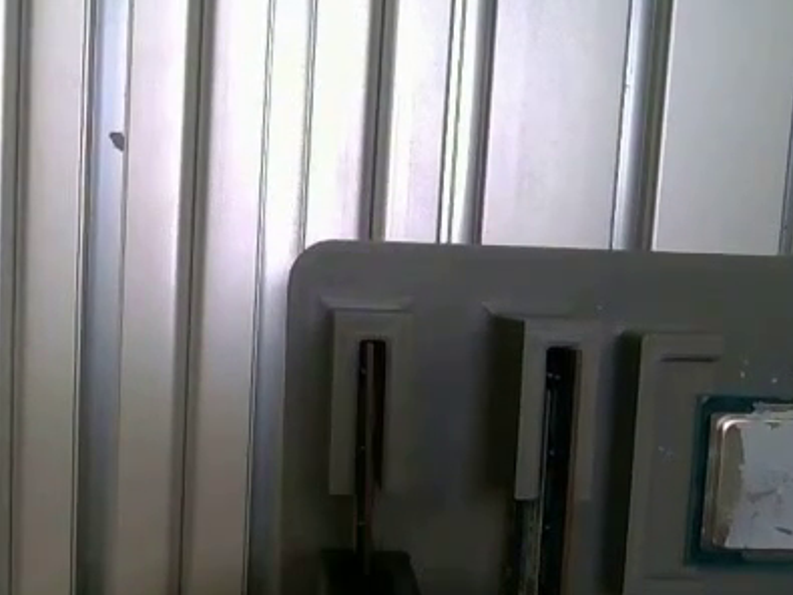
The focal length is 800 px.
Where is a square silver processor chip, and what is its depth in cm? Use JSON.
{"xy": [779, 461], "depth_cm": 16.4}
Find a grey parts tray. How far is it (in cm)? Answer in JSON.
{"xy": [669, 330], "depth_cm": 17.0}
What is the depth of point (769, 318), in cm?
17.2
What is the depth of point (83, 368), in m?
0.178
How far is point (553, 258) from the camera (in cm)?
17.1
